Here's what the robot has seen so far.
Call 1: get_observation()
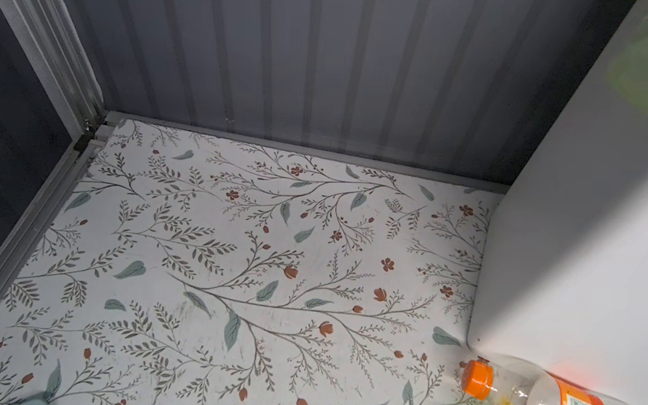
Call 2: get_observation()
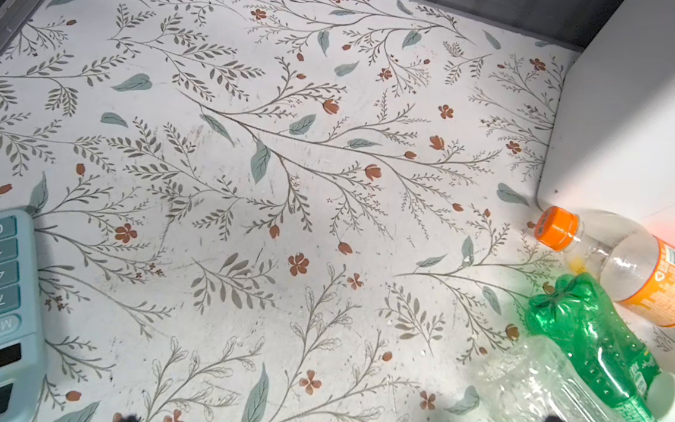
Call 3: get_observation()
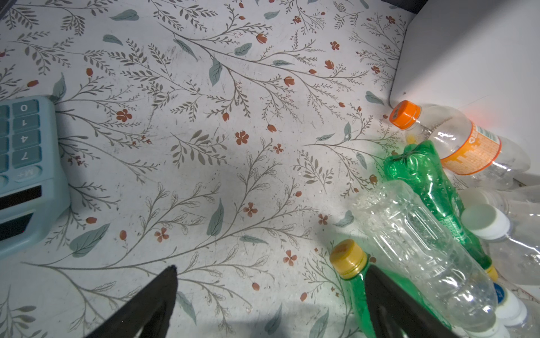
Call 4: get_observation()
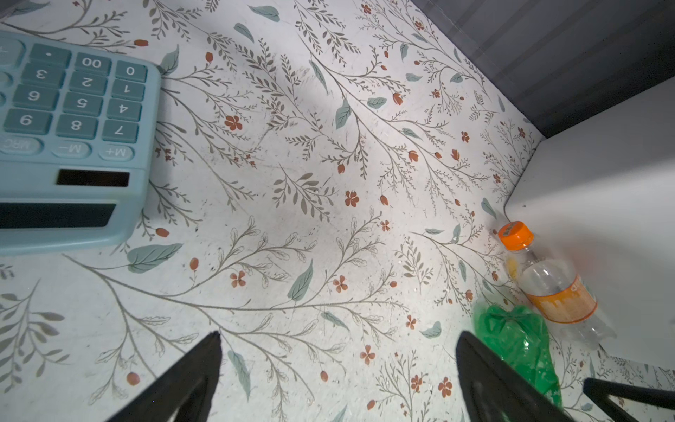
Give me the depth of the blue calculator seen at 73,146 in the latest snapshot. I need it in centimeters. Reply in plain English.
Close to 14.5 cm.
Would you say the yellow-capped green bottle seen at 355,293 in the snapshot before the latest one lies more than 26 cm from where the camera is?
no
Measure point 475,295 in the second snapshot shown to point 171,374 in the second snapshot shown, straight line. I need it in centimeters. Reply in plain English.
About 22.9 cm apart.
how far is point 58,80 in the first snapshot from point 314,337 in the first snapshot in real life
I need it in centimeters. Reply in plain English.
I get 46.2 cm.
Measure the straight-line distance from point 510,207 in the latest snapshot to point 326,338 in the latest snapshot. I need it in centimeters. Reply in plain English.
My estimate is 29.5 cm.
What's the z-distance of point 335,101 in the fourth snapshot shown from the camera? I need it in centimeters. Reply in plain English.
Looks like 26.4 cm.
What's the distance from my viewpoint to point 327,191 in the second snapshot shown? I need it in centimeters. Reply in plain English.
About 33.8 cm from the camera.
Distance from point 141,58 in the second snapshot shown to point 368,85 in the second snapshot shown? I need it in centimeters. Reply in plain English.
It comes to 21.1 cm.
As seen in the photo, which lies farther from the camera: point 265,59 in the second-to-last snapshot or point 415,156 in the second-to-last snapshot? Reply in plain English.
Point 265,59 in the second-to-last snapshot is the farther one.
